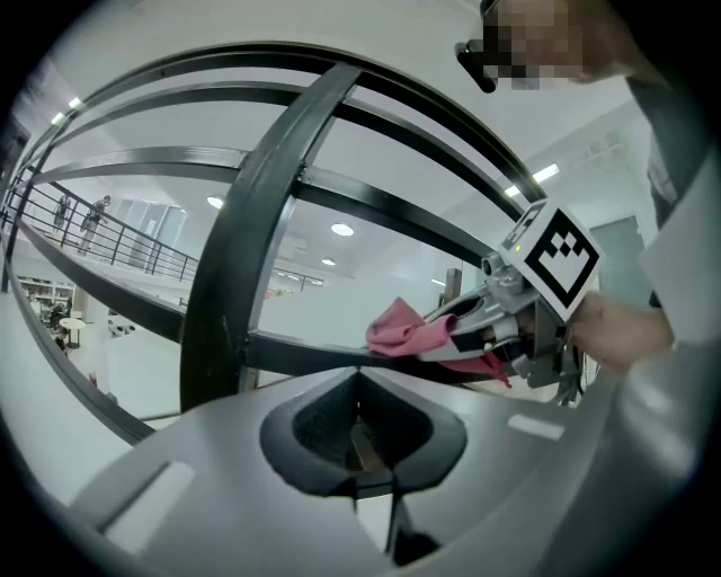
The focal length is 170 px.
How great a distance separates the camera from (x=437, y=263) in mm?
2890

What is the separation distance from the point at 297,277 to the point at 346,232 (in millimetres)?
3683

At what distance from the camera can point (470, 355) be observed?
12.2cm

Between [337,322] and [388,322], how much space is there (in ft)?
4.189

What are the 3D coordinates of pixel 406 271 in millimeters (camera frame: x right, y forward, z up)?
(952, 3208, 324)

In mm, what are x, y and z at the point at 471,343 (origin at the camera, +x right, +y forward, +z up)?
(93, 120, -45)

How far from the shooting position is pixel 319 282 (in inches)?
254.72

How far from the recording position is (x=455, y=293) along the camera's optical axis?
169.6cm

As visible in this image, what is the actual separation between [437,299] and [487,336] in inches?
71.67

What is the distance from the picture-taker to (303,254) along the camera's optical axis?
584.0 centimetres

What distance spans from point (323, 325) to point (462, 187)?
2.226m

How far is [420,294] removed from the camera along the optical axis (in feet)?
5.540

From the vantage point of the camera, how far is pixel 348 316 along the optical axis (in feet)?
4.722

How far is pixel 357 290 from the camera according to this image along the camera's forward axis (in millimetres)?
1493

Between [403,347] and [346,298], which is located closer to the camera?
[403,347]

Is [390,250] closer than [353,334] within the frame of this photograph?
No

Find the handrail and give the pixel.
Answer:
(295,356)

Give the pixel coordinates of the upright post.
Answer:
(243, 258)

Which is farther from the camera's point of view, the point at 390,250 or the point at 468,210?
the point at 390,250
